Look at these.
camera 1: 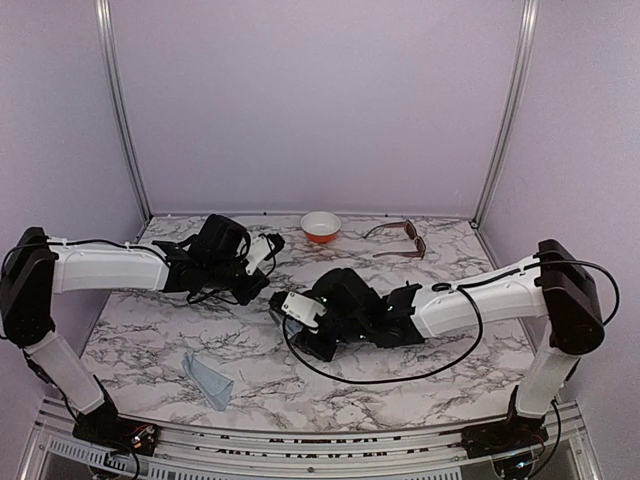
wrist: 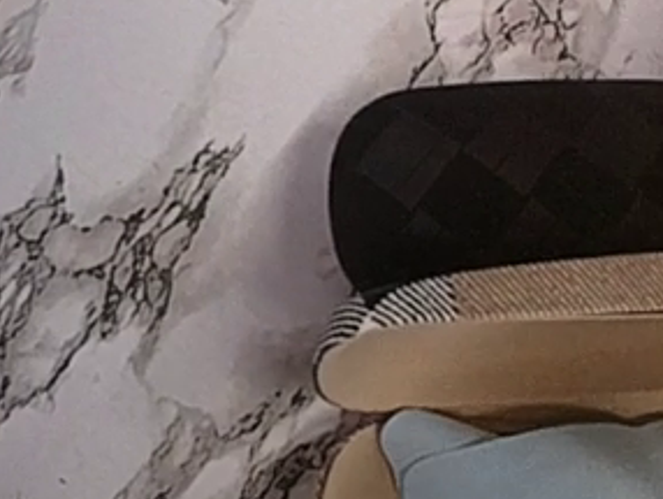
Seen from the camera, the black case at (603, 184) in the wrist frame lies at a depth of seven inches.
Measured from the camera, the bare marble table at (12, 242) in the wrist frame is nine inches away.
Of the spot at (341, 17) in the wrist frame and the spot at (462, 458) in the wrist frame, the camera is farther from the spot at (341, 17) in the wrist frame.
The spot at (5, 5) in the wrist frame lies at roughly ten inches from the camera.
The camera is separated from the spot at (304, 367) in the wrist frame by eight inches.
